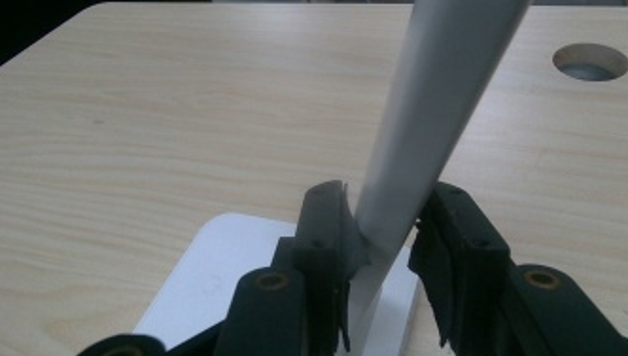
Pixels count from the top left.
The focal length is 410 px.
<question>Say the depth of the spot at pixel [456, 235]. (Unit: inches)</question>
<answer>3.0 inches.</answer>
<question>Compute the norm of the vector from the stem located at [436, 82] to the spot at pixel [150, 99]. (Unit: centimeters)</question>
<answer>33.5 centimeters.</answer>
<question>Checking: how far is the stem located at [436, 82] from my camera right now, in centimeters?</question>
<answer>6.0 centimeters.</answer>
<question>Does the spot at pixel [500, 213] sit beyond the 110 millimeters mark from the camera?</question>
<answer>Yes.</answer>
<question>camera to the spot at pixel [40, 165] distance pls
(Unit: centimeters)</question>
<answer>31.8 centimeters.</answer>
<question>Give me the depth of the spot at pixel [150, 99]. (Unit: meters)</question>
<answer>0.353 meters.</answer>
